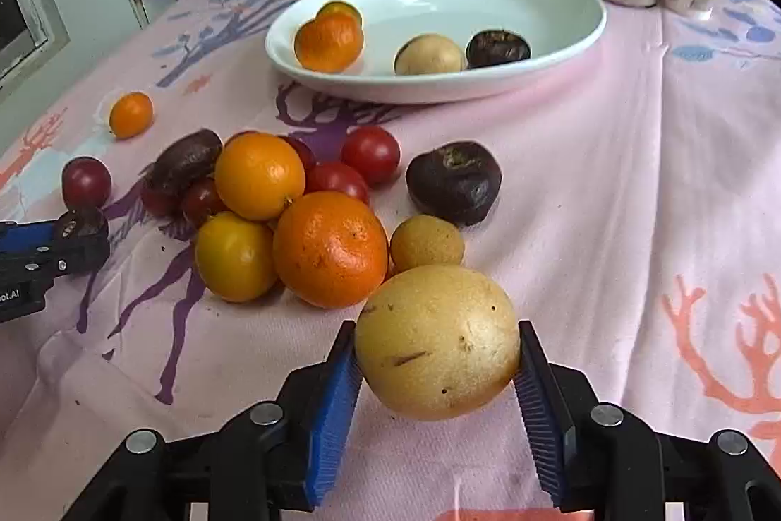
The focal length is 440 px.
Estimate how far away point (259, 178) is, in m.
0.155
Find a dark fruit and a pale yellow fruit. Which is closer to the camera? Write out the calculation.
Dark fruit: at (453, 183), depth ~ 18.8 cm
Pale yellow fruit: at (437, 332), depth ~ 9.8 cm
Compare the depths: 9.8 < 18.8
Answer: pale yellow fruit
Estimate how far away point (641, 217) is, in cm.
18.7
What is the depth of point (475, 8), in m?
0.354
